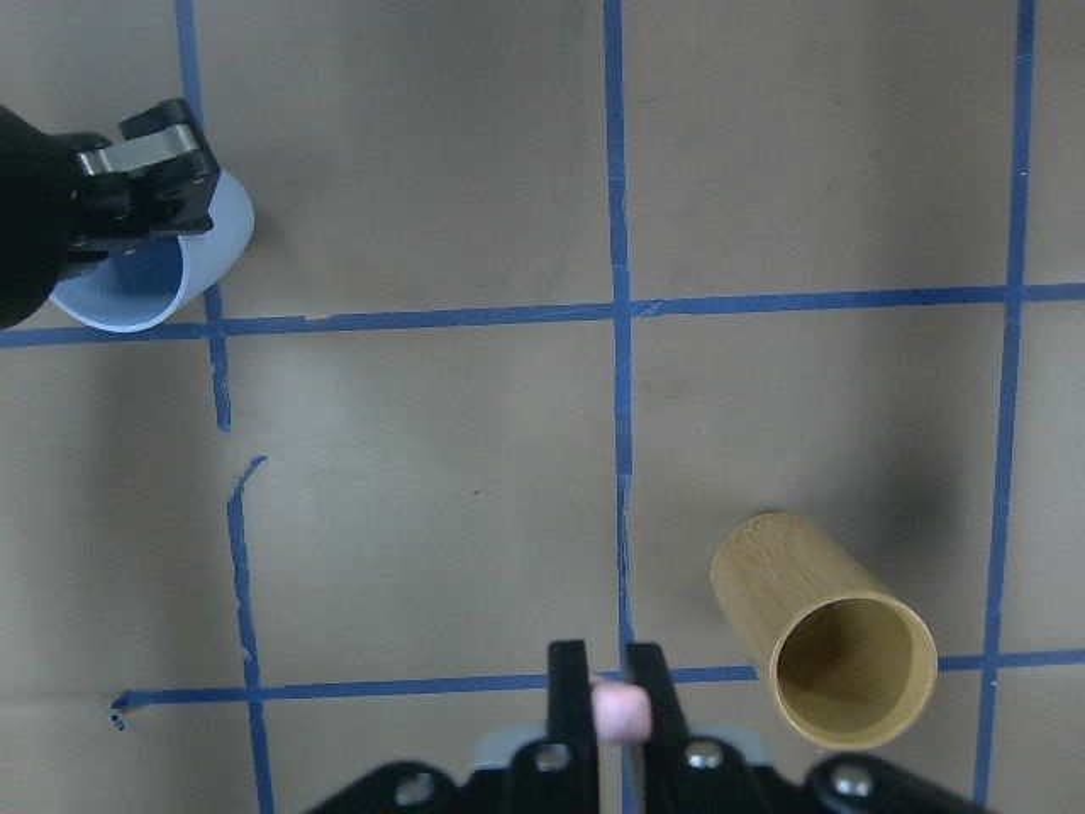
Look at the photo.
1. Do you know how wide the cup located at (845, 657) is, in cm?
Just about 7.4 centimeters.
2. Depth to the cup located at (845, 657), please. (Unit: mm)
The depth is 447 millimeters.
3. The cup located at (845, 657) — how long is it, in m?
Approximately 0.144 meters.
